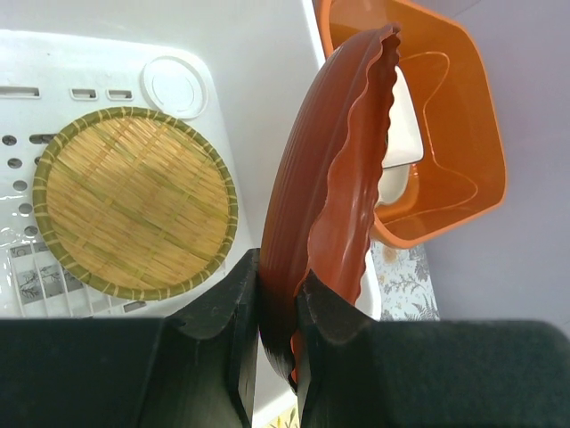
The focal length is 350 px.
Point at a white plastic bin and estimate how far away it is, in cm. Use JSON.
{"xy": [74, 55], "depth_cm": 31.1}
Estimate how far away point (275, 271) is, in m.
0.103
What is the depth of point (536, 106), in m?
0.532
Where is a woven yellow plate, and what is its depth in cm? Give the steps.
Pixel: (135, 201)
Edge pixels: (34, 203), (236, 203)
Apparent span = 236 - 34 = 202 px
Physical span: about 17.6 cm
Depth = focal length * physical span / apparent span = 350 * 17.6 / 202 = 30.5 cm
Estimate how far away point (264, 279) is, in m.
0.108
